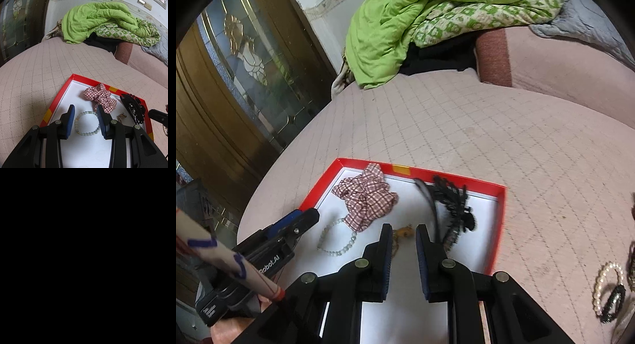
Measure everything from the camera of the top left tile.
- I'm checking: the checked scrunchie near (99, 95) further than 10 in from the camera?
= Nope
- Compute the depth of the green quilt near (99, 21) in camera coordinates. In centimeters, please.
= 43.3
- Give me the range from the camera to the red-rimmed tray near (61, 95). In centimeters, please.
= 17.3
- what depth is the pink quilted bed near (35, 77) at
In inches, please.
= 8.6
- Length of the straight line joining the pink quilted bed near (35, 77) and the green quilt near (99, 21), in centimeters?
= 54.6
